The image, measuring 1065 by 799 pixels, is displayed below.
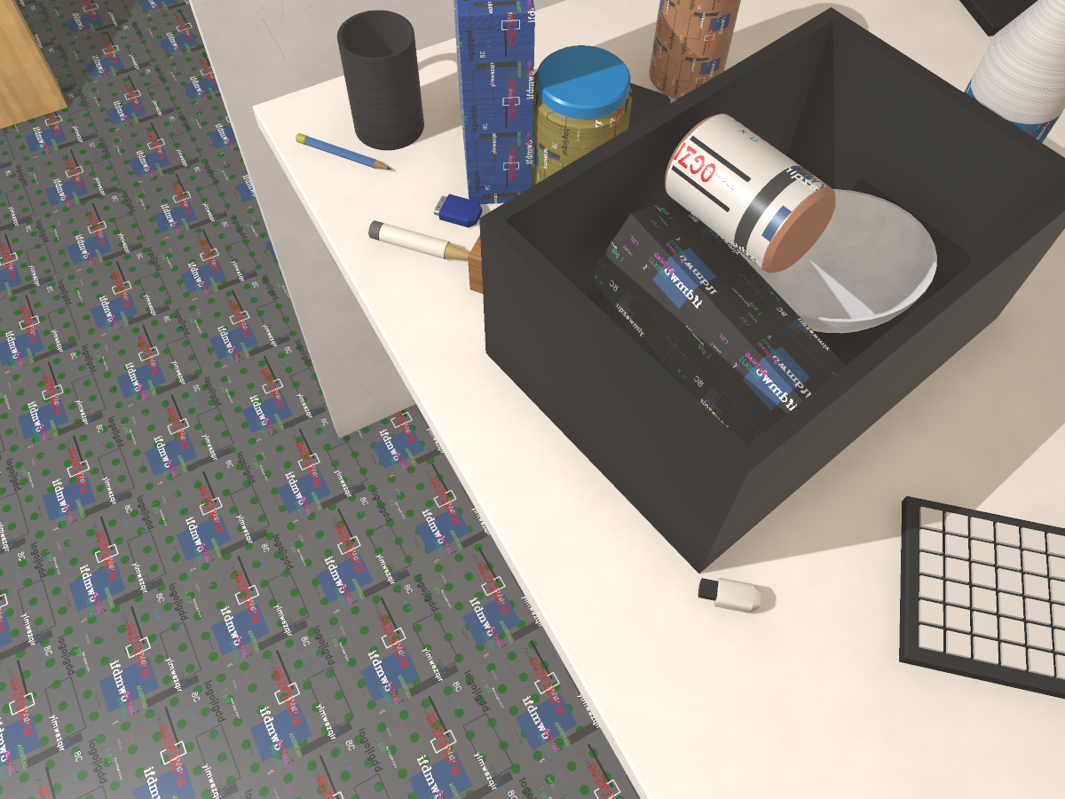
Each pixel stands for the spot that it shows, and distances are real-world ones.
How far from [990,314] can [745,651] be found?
367 millimetres

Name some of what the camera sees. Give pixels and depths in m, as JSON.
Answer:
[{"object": "plug", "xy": [458, 210], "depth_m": 0.863}, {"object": "mug", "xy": [382, 79], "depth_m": 0.844}]

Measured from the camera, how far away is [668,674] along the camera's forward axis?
65.1cm

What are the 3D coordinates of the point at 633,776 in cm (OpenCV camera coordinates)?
(6.9, 25.8, 62.5)

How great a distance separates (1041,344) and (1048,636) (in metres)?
0.28

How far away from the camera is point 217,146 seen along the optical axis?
216.7cm

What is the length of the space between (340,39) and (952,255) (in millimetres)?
584

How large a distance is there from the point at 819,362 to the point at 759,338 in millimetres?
53

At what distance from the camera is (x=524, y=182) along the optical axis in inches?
33.92

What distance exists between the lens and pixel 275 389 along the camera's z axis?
5.972ft

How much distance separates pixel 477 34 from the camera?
2.357 ft

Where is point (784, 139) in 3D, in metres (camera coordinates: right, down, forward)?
(0.239, -0.247, 0.867)

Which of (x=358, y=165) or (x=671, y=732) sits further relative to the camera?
(x=358, y=165)

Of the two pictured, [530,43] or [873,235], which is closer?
[530,43]

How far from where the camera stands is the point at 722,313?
0.67 metres

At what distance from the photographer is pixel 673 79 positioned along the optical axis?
3.080 ft

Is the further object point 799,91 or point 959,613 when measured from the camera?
point 799,91

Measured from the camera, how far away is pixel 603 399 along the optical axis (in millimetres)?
651
